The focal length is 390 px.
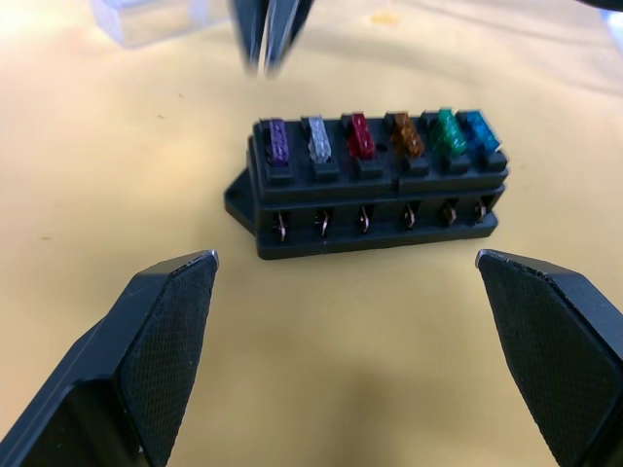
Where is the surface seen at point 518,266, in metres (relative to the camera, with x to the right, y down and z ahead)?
(0.046, 0.008, 0.084)

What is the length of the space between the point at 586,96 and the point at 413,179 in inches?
6.47

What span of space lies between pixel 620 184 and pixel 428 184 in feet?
0.370

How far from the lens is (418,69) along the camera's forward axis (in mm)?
219

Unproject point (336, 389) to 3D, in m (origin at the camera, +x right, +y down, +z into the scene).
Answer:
(0.008, 0.047, 0.113)

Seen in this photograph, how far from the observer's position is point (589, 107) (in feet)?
0.701

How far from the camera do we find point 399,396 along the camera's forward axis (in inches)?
4.44

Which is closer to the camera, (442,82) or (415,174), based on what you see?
(415,174)

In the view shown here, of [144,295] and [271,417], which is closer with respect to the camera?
[144,295]

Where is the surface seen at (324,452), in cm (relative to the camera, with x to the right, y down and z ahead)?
(0.4, 6.0, 10.3)

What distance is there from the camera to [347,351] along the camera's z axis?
0.121 metres

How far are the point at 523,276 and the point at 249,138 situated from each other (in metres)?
0.101

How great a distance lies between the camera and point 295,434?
10.4 cm

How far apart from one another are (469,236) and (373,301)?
0.166 feet

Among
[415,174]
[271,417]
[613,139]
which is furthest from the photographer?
[613,139]

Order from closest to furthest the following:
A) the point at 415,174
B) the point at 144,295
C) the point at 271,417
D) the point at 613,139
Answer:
the point at 144,295
the point at 271,417
the point at 415,174
the point at 613,139

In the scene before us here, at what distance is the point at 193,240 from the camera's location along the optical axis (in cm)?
14.2

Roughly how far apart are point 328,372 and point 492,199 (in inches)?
3.49

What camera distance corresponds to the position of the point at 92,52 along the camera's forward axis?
0.658ft

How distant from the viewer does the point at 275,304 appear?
0.423 ft

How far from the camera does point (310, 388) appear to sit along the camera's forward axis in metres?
0.112

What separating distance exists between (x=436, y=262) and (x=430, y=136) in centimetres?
4.8
